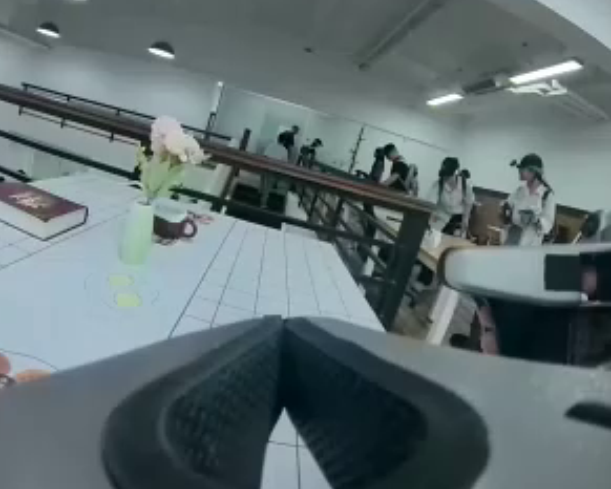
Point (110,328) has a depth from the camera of 41.3 centimeters.
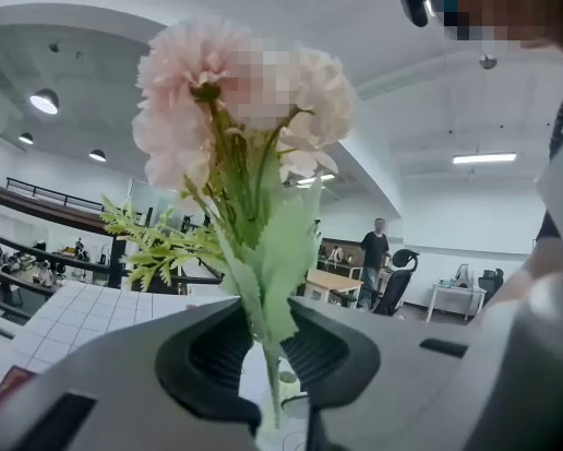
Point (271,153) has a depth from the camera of 9.3 centimeters.
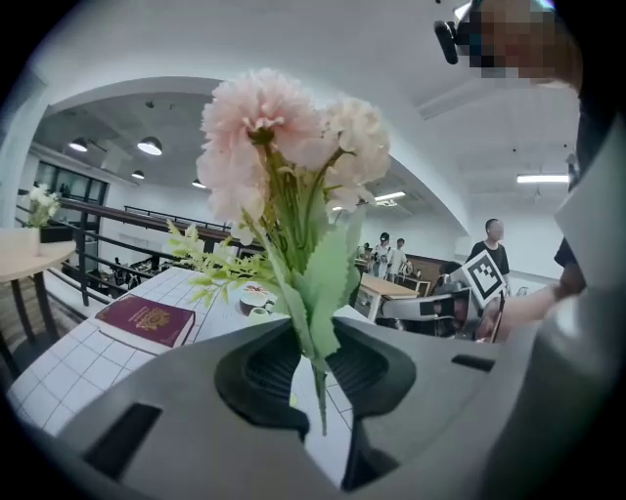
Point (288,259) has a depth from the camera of 10.1 centimeters.
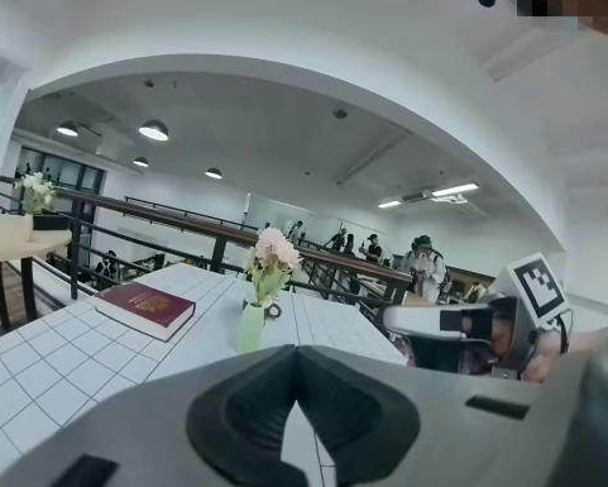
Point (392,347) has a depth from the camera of 62.9 centimeters.
